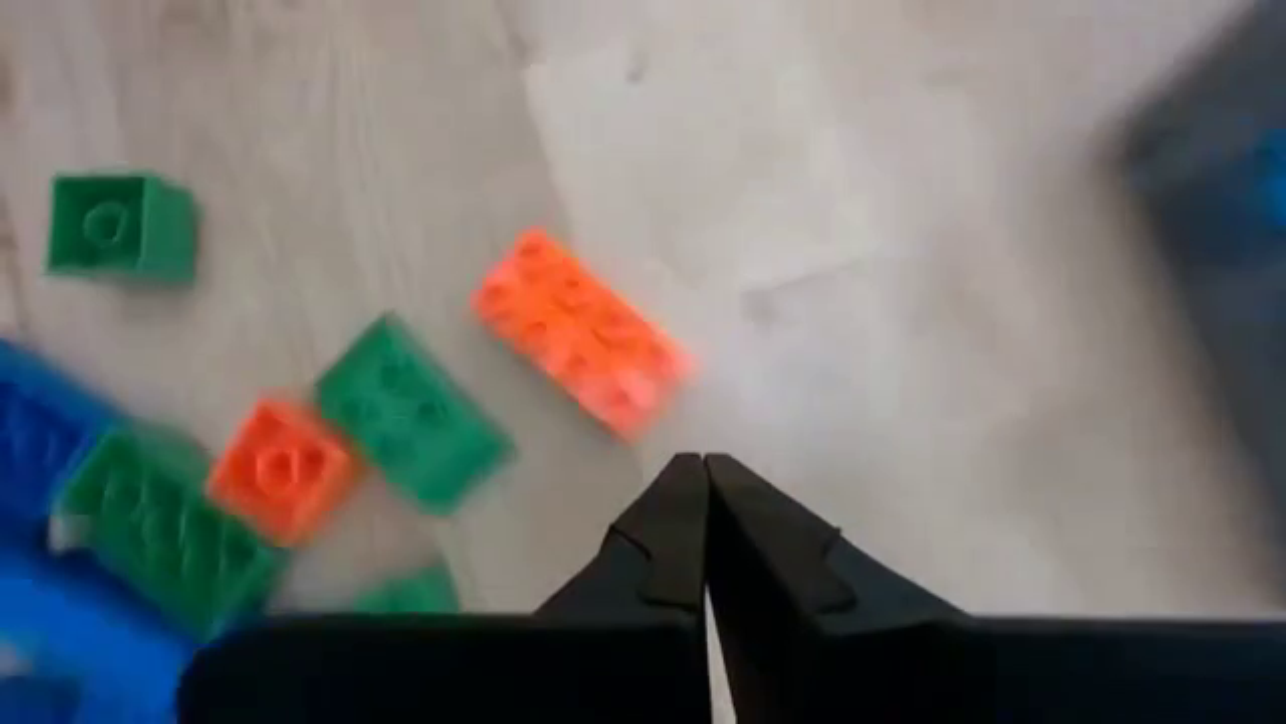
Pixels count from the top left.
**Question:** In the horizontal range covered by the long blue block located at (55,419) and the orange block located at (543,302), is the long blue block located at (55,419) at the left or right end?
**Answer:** Left.

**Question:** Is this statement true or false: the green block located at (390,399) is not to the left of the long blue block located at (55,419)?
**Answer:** True.

